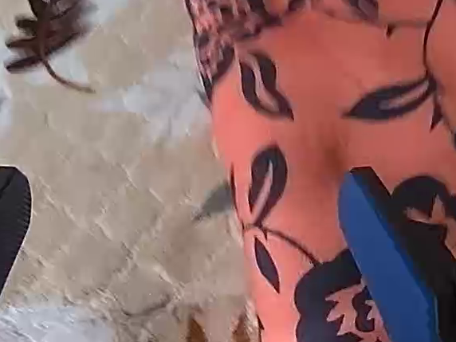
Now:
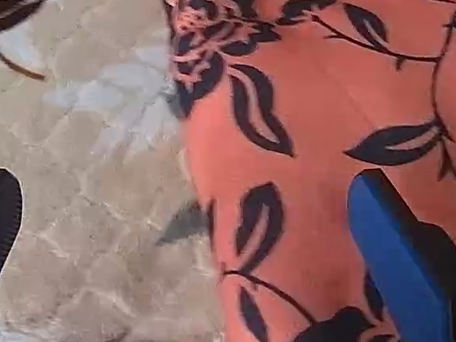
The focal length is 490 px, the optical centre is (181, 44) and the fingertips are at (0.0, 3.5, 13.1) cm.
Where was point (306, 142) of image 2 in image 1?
[306, 107]
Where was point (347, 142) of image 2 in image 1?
[343, 105]
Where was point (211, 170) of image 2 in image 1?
[228, 143]
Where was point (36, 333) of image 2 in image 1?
[88, 304]
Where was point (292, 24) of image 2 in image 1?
[294, 11]
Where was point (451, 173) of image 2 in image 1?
[443, 122]
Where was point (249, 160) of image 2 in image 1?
[257, 128]
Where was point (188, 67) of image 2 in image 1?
[209, 62]
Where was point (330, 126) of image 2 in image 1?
[327, 92]
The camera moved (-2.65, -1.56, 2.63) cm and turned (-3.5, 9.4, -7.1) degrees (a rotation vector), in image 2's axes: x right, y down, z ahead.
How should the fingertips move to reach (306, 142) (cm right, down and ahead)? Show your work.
In image 1: (306, 107)
Lens distortion: small
With the camera's turn undone = (306, 107) rotated by (3.5, -9.4, 7.1) degrees = (216, 85)
Parallax in x = 216 - 306 = -90 px
Pixels from centre = 216 - 181 = 35 px
Depth = (focal length × move right - pixels from centre × move ahead) / parallax = (490 × (-2.65) - 35 × 2.63) / (-90) = (-1298.5 - 92.05) / (-90) = -1390.55 / (-90) = 15.5 cm
Right of the camera ≈ 4.1 cm
Down from the camera ≈ 3.2 cm
Offset = (right, down, depth) - fingertips = (4.1, 3.2, 15.5) - (0.0, 3.5, 13.1) = (4.1, -0.3, 2.4) cm
Would closing now pinch that exact spot? no
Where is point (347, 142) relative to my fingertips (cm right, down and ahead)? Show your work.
In image 1: (343, 105)
Lens distortion: significant, but it mostly cancels in the depth
With the camera's turn undone = (343, 105) rotated by (3.5, -9.4, 7.1) degrees = (251, 87)
Parallax in x = 251 - 347 = -96 px
Pixels from centre = 251 - 181 = 70 px
Depth = (focal length × move right - pixels from centre × move ahead) / parallax = (490 × (-2.65) - 70 × 2.63) / (-96) = (-1298.5 - 184.1) / (-96) = -1482.6 / (-96) = 15.4 cm
Right of the camera ≈ 5.5 cm
Down from the camera ≈ 3.3 cm
Offset = (right, down, depth) - fingertips = (5.5, 3.3, 15.4) - (0.0, 3.5, 13.1) = (5.5, -0.2, 2.3) cm
Would closing now pinch that exact spot? no
